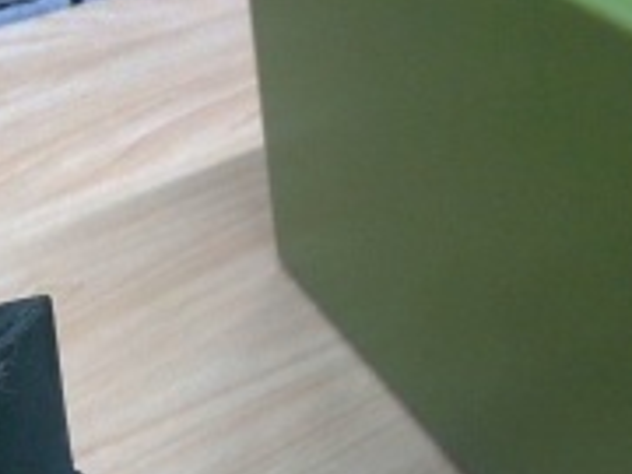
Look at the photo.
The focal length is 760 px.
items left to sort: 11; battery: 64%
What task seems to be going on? The gripper seems to be near a large green object, but the exact task isn't clear.
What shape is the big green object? Boxy, with flat sides
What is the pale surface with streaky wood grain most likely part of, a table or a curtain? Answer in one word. Table
Camera-to-green sleeve wall @ (496, 201) range? 13.4 centimeters
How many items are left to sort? There are 11 items left to sort.
